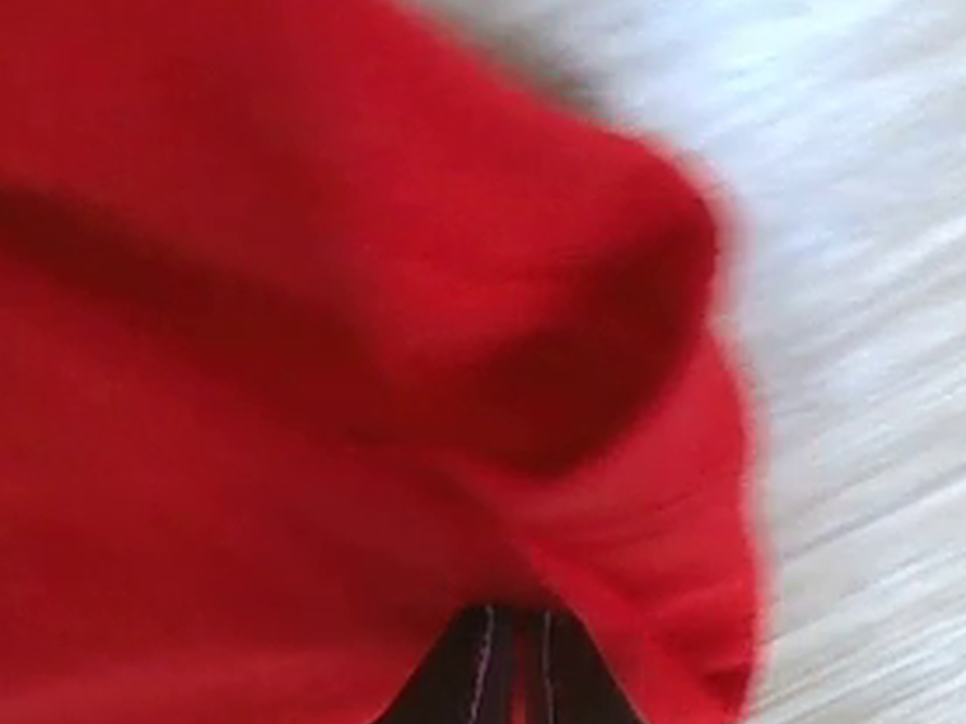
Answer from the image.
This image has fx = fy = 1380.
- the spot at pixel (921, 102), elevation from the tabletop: 0.000 metres
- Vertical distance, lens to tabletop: 0.119 metres
